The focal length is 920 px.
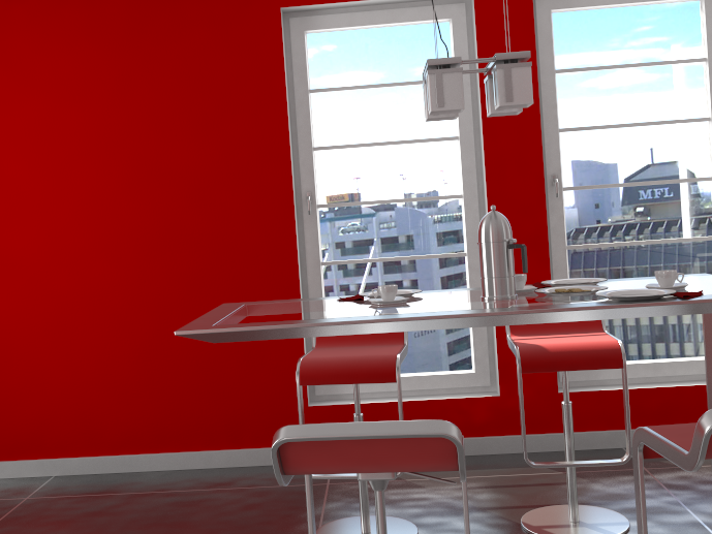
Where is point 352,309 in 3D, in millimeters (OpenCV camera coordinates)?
(-10, 128, 2798)

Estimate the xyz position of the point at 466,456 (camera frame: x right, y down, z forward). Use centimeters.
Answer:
(57, 98, 483)

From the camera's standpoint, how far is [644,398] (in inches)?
190

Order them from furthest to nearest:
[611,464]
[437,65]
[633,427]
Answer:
[633,427]
[611,464]
[437,65]

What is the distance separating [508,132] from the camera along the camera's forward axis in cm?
475

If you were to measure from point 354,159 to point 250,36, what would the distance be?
850mm

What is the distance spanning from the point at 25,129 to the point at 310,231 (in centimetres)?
163

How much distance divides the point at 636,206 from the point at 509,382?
1.14m

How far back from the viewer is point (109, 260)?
4.84 metres

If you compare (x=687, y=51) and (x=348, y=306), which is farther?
(x=687, y=51)

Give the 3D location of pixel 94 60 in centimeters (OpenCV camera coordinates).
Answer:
(-139, -110, 478)

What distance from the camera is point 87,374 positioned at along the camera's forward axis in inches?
192

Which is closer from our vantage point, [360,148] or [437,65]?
[437,65]

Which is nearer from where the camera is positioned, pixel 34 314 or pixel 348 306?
pixel 348 306

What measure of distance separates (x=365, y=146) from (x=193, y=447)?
6.08 ft

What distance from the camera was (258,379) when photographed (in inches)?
191

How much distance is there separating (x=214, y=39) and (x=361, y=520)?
8.40 ft

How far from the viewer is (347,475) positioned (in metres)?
3.54

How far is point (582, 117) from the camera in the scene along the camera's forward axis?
4.86m

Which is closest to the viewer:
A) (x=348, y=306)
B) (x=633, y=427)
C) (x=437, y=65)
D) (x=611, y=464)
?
(x=437, y=65)

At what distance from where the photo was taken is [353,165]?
16.1 ft

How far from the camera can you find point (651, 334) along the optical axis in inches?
194

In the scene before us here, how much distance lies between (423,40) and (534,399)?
1.97m
